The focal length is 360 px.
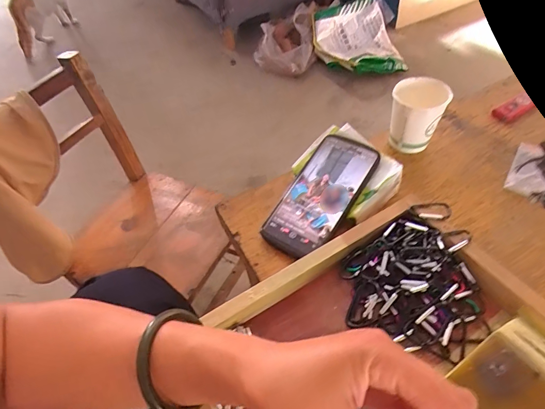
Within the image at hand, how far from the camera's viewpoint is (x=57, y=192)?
1.137 metres

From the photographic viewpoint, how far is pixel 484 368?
244 millimetres

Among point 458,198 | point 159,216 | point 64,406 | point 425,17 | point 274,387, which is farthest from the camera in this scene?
point 425,17

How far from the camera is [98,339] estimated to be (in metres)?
0.258

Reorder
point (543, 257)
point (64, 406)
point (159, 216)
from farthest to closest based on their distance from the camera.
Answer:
1. point (159, 216)
2. point (543, 257)
3. point (64, 406)

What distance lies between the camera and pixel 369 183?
0.433 metres

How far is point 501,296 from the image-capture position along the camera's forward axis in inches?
13.16

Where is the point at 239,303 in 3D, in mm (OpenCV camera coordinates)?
(-30, 91, 330)

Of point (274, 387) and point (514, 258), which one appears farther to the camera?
point (514, 258)

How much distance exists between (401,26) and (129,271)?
7.268ft

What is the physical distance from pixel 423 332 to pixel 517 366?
0.098 metres

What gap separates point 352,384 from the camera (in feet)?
0.625

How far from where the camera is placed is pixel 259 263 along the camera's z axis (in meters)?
0.406

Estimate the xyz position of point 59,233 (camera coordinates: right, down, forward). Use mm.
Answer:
(-361, 49, 611)

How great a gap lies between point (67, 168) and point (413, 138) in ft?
3.492

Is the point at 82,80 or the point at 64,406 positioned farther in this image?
the point at 82,80

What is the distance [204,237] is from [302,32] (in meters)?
1.498

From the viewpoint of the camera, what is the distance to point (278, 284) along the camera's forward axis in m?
0.342

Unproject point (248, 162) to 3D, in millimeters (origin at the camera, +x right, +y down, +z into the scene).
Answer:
(-95, -165, 1436)

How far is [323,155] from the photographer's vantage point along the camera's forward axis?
0.463 m

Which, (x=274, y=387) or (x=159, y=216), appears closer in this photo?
(x=274, y=387)

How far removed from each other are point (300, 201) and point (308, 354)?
24.4 centimetres

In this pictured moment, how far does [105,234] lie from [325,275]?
1.701ft
